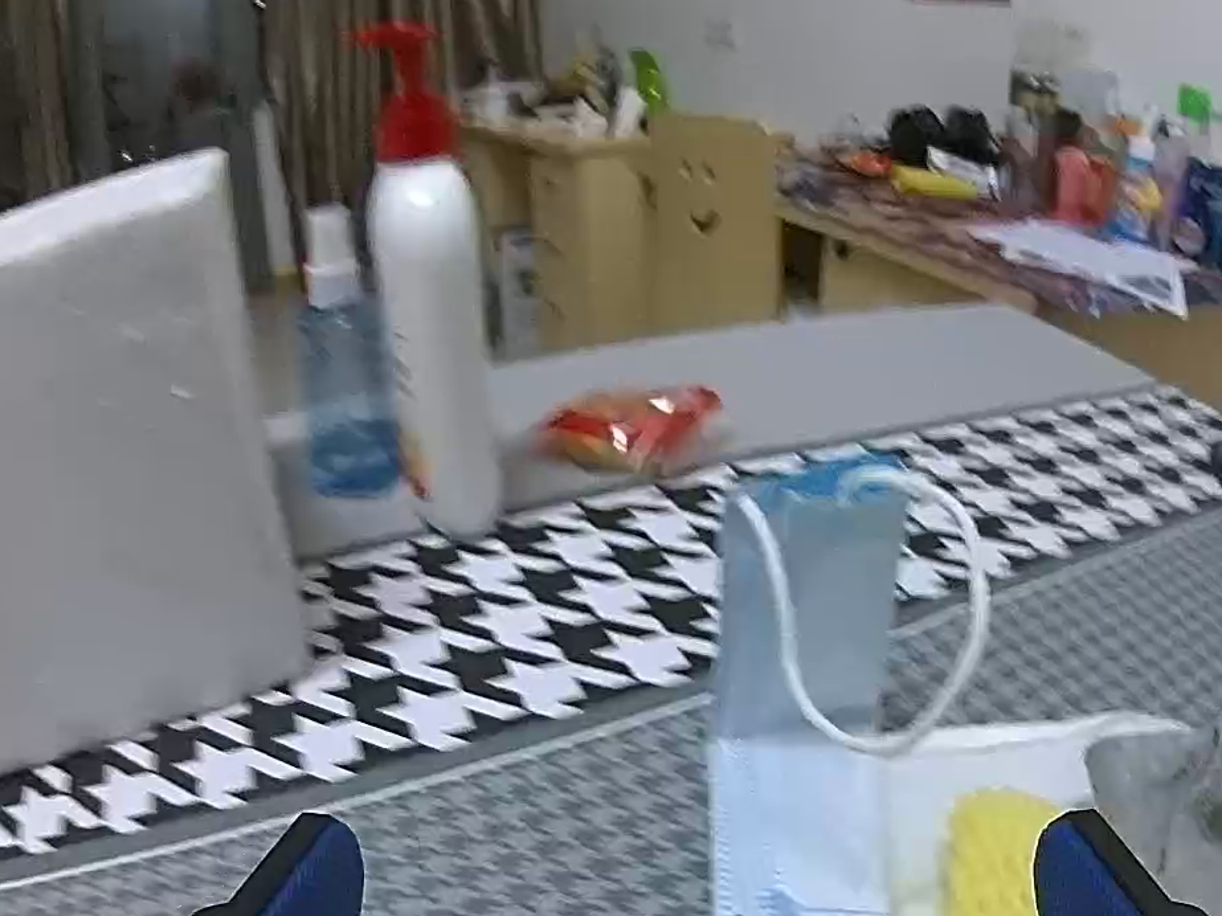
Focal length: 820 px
If the white foam block at (9, 467) tows the blue bottle at (347, 401) behind it, which way is the pair heading in the image, right or left?
left

Stitching this image onto the left end of a panorama, would the white foam block at (9, 467) sit nearer the stitch line than the far edge?
no

If the camera were focused on the blue bottle at (347, 401), would switching to the white foam block at (9, 467) mean focusing nearer?
yes

